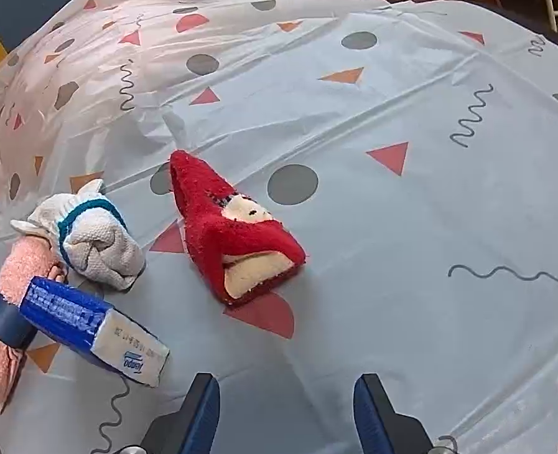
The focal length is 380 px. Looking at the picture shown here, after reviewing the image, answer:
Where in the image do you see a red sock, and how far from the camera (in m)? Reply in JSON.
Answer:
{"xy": [232, 235], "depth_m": 0.164}

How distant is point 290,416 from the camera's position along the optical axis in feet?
0.494

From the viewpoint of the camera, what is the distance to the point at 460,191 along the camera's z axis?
192 mm

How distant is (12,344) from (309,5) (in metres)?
0.434

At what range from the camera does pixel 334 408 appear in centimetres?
14.8

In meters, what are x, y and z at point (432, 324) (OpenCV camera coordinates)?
(0.069, 0.042, 0.157)

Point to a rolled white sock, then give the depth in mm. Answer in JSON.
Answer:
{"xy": [96, 241], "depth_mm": 187}

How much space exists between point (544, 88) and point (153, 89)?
316 mm

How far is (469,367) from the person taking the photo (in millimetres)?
140

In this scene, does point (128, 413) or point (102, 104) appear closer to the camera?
point (128, 413)

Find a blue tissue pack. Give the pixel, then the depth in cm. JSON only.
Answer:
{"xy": [89, 329], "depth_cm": 14.3}

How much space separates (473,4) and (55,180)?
0.422m

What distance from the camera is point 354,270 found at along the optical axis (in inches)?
7.24

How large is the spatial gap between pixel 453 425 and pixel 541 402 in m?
0.042

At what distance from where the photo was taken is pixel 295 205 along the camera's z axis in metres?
0.216

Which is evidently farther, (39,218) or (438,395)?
(39,218)

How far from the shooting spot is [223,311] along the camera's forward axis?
191 millimetres

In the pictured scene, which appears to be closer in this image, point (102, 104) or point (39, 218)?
point (39, 218)

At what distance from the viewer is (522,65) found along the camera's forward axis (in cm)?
23.8

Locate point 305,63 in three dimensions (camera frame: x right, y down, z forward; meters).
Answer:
(0.021, -0.137, 0.300)
